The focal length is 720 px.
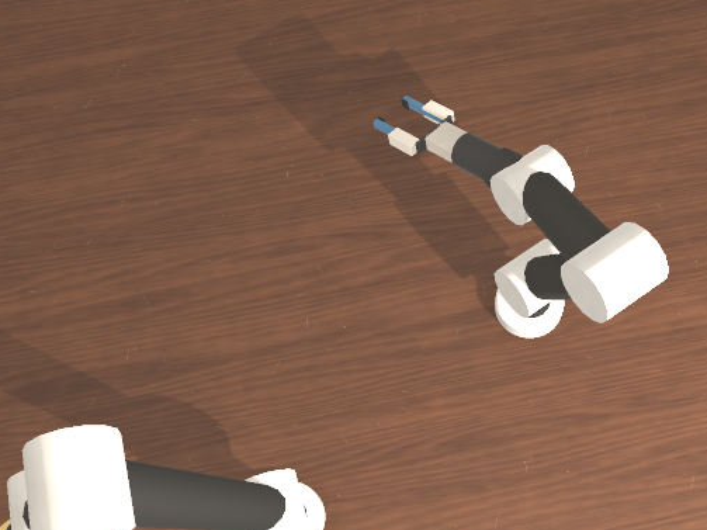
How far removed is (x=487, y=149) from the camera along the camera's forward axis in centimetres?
116.7

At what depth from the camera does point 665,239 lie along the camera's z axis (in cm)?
126.8

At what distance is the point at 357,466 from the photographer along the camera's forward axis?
1163 mm

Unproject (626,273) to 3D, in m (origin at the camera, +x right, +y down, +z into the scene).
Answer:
(0.327, 0.009, 0.840)

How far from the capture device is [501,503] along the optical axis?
1.106 metres

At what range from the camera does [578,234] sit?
3.038 feet

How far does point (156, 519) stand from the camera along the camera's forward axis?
751 mm

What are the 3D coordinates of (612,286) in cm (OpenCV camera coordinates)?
(30.8, 2.4, 83.7)

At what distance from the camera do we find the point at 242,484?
3.018ft

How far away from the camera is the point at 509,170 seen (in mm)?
1110

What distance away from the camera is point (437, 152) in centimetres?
124.0
